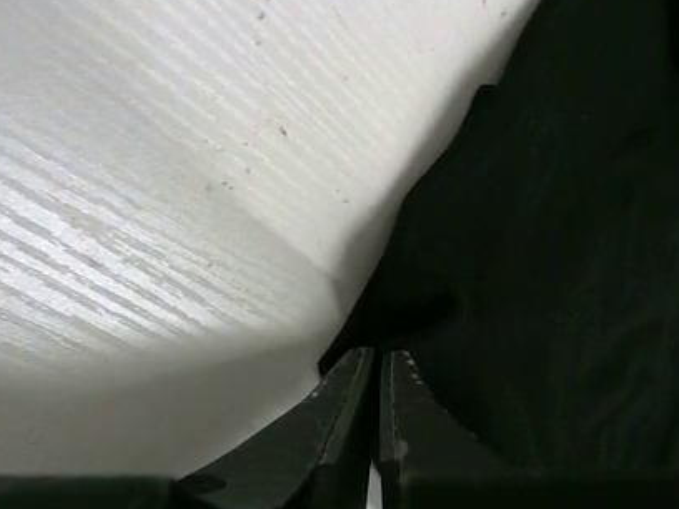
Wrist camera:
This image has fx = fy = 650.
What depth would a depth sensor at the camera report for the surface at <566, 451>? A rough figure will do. approx. 23 cm
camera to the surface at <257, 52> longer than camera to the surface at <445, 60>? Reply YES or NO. NO
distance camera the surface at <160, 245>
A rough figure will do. approx. 12 cm
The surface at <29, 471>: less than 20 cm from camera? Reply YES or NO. YES
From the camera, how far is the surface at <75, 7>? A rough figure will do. approx. 11 cm
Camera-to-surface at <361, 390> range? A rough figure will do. approx. 12 cm
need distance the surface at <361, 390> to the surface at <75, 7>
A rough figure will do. approx. 8 cm
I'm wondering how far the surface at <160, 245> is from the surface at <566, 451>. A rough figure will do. approx. 18 cm
